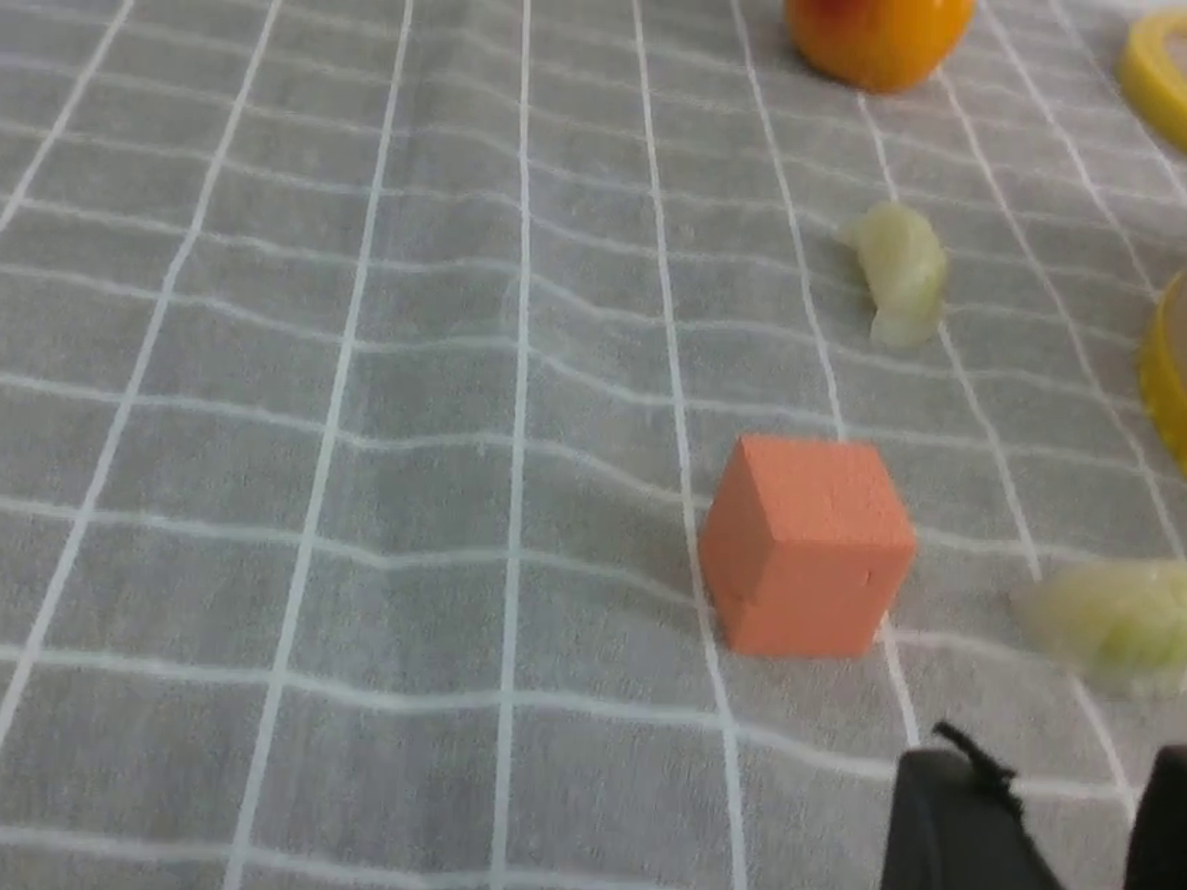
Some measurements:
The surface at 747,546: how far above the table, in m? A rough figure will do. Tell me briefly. It's 0.02 metres up.
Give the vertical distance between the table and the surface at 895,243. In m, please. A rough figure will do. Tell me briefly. It's 0.02 metres up.
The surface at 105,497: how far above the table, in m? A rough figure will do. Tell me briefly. Its height is 0.00 metres.
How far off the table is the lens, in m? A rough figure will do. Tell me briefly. The camera is at 0.21 metres.
